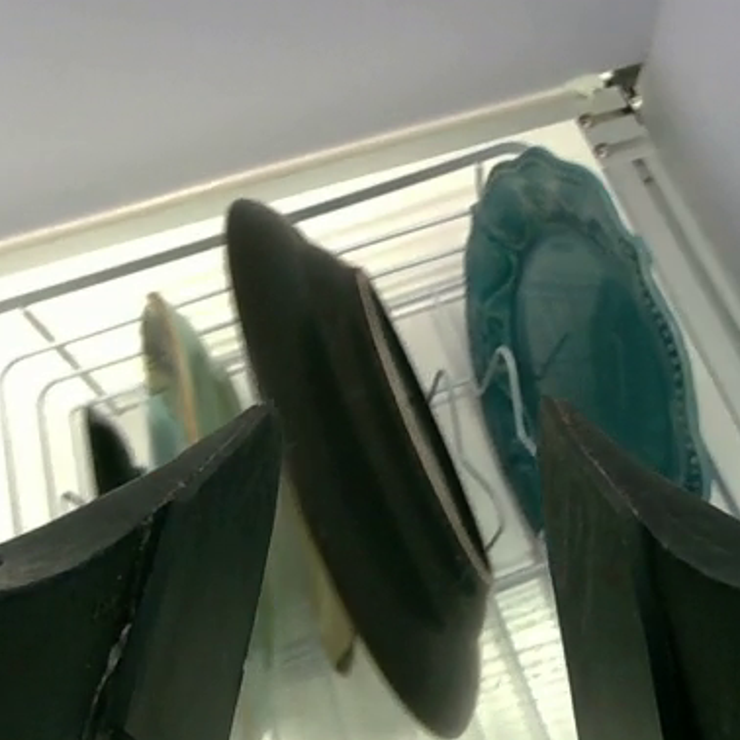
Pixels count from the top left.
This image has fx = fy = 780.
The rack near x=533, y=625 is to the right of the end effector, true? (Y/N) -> Y.
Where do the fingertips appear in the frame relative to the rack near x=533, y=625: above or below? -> Above.
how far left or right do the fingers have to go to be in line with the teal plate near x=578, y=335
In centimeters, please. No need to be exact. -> Right 7 cm.
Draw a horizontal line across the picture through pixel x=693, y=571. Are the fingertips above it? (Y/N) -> Y.
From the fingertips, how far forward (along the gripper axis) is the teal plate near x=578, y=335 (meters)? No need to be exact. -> About 0.14 m.
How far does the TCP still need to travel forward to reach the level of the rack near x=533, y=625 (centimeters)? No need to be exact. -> About 5 cm.
